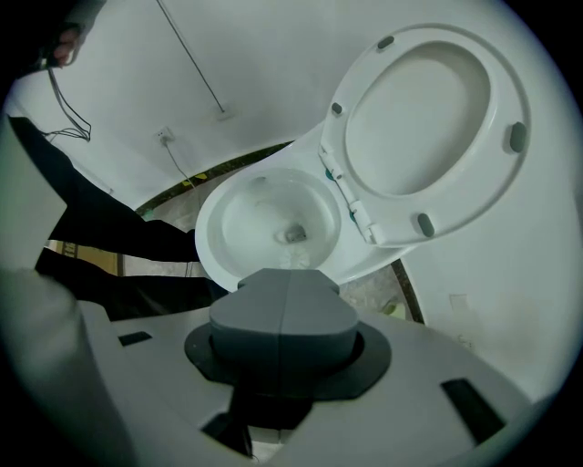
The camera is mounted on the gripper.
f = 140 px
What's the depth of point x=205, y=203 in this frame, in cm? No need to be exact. 34 centimetres
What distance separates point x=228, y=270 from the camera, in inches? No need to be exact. 12 inches
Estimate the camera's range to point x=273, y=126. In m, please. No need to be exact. 0.73 metres
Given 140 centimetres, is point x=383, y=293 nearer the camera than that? Yes
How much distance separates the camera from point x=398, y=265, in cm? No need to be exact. 67 centimetres
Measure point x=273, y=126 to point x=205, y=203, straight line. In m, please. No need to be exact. 0.70 metres
